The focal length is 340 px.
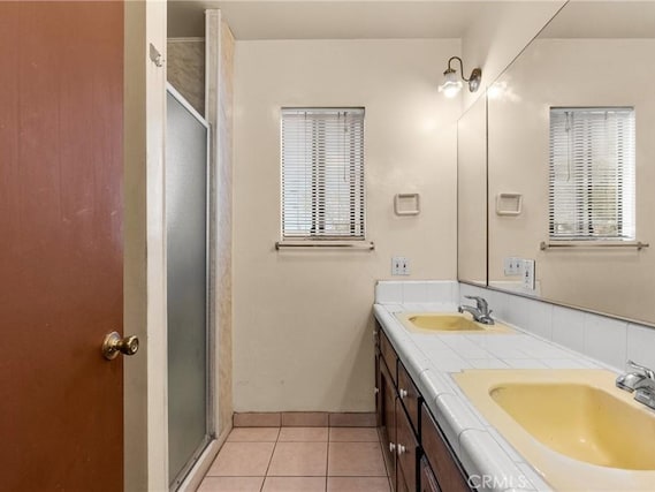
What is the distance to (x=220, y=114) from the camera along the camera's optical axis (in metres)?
2.00

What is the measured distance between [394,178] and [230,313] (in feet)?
4.61

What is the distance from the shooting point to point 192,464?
1701 millimetres

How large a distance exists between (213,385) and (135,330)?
1013 millimetres

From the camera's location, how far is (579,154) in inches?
46.3

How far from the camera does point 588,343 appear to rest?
109 cm

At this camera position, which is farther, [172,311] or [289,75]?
[289,75]

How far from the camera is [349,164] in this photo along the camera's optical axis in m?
2.28

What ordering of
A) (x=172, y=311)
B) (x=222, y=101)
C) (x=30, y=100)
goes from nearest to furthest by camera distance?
(x=30, y=100), (x=172, y=311), (x=222, y=101)

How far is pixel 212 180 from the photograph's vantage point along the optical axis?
195cm

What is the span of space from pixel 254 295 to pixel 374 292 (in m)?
0.80

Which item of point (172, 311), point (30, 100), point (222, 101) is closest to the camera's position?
point (30, 100)

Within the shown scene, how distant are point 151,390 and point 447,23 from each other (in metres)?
2.48

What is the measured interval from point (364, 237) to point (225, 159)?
1.01 meters

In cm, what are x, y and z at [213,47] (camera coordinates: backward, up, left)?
(-199, 116, 67)

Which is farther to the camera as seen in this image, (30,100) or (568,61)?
(568,61)

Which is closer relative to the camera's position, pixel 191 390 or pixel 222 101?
pixel 191 390

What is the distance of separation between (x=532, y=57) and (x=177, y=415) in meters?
2.22

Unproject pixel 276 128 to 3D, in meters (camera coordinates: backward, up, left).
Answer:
(-2.24, 0.78, 0.34)

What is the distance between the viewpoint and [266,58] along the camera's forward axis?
7.37ft

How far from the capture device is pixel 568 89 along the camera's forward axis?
1.21 metres

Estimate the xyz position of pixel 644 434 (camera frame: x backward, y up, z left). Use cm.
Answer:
(-73, -41, -69)

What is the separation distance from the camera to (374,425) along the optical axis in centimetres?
222
